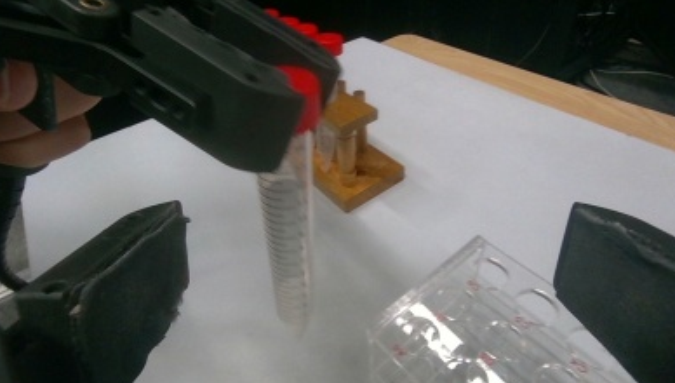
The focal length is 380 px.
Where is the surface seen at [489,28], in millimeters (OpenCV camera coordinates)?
(592, -634, 1480)

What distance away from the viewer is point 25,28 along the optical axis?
0.205 ft

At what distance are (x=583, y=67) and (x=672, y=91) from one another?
1.077 feet

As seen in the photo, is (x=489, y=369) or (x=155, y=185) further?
(x=155, y=185)

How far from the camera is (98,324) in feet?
0.216

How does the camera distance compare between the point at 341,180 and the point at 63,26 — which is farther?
the point at 341,180

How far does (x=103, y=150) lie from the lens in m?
0.436

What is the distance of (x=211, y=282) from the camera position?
27.9 centimetres

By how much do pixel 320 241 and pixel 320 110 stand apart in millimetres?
214

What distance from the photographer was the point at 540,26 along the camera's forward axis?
53.75 inches

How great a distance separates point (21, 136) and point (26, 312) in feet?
0.308

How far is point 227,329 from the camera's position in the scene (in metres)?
0.249

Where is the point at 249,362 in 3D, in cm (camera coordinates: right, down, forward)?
(-5.4, 10.6, 23.1)

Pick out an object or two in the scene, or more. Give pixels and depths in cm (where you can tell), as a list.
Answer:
- tube (289, 239): 10.8 cm
- clear rack (487, 335)

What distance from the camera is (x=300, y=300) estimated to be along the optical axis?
13.4cm

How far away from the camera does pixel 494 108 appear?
415mm

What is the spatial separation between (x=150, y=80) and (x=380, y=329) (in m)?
0.135

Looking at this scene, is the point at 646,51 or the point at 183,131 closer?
the point at 183,131
